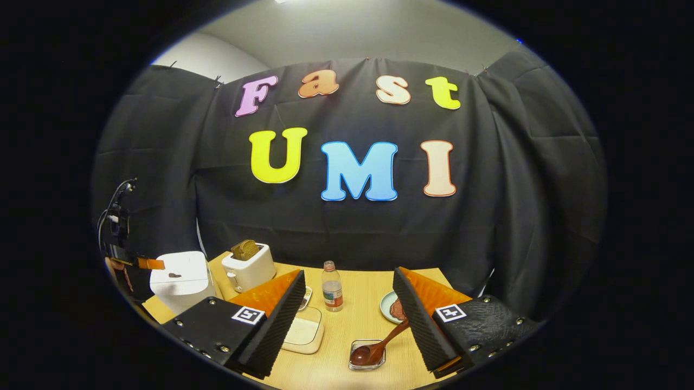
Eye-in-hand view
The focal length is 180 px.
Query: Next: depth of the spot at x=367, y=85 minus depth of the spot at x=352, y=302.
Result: It's 24.3cm deeper.
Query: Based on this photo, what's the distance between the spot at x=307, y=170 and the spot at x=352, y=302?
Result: roughly 65.3cm
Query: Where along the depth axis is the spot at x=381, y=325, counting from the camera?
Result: Somewhere near 37.1cm.
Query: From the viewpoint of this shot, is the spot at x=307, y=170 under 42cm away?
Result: No.
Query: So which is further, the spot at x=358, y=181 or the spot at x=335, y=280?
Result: The spot at x=358, y=181, by depth.
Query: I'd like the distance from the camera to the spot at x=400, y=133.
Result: It's roughly 75.0cm from the lens.
